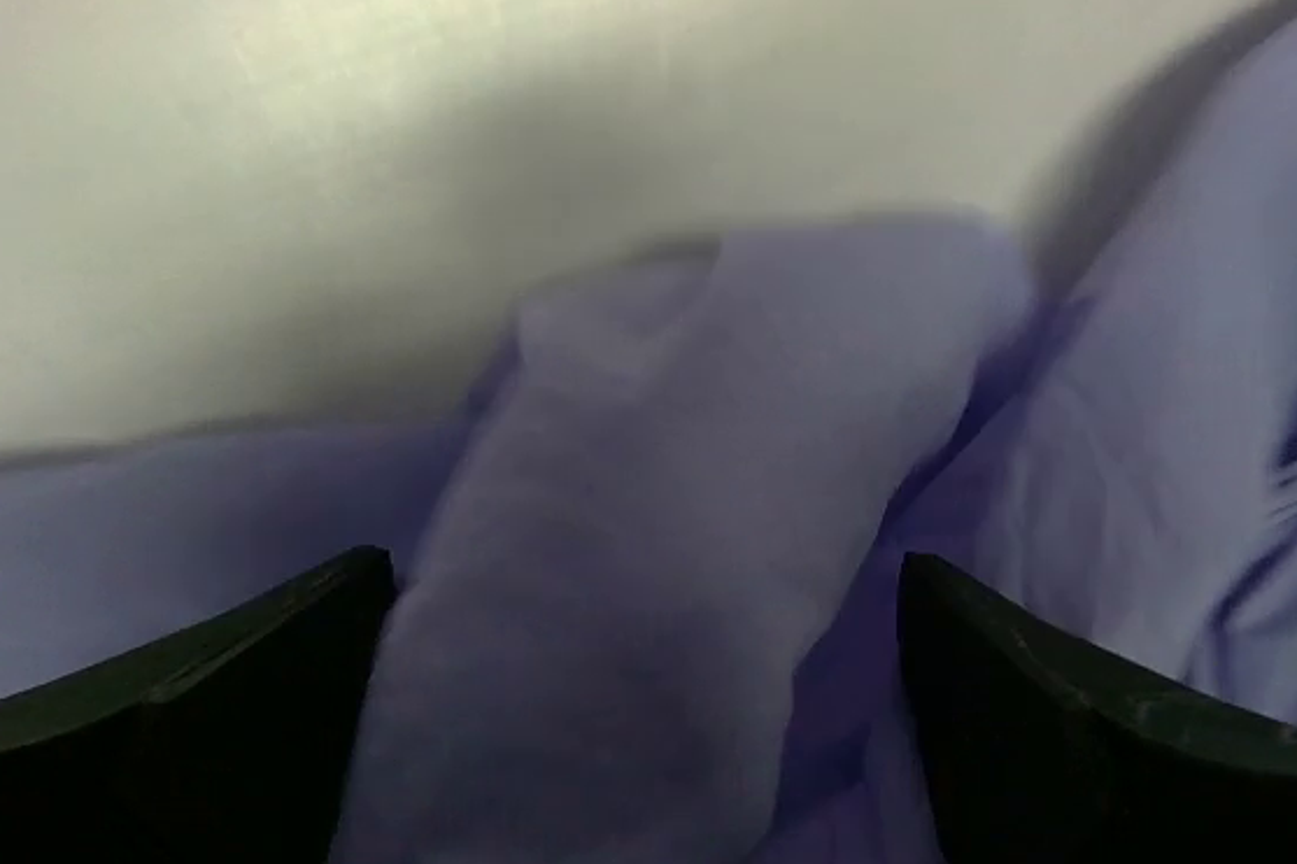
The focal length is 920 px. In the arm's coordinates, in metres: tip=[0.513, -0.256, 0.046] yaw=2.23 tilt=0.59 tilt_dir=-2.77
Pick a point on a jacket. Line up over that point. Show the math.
Jacket: pixel (648, 697)
Where the gripper would land: (641, 573)
Offset right in the picture ≈ -0.005 m
Offset up in the picture ≈ 0.001 m
Picture right, in the arm's axes = (cos(yaw), sin(yaw)) = (cos(2.23), sin(2.23)) = (-0.612, 0.790)
Picture up, in the arm's axes = (-sin(yaw), cos(yaw)) = (-0.790, -0.612)
Move = offset right · picture right + offset up · picture up = -0.005 · (-0.612, 0.790) + 0.001 · (-0.790, -0.612) = (0.002, -0.005) m
Target = tip + move = (0.513, -0.256) + (0.002, -0.005) = (0.515, -0.261) m
Distance to move = √(0.002² + (-0.005)²) = 0.005 m
Lined up already (within 0.02 m)? 0.005 < 0.02, so yes
